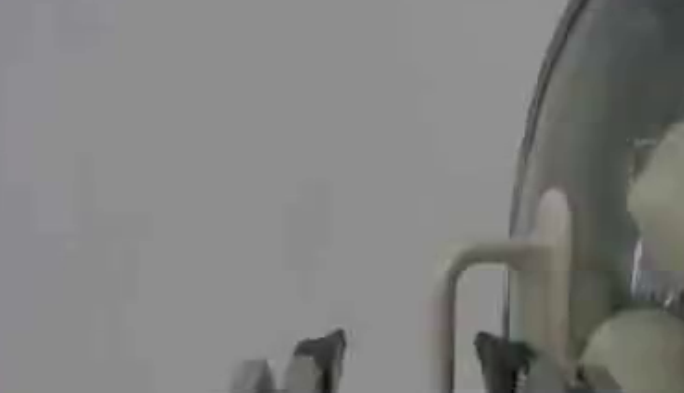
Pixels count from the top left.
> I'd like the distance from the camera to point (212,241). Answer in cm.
55.5 cm
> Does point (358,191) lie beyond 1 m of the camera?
no
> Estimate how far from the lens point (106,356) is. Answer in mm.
556 mm
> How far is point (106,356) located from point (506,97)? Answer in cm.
42.4 cm
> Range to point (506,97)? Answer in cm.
53.7 cm
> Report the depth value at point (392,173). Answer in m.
0.550 m
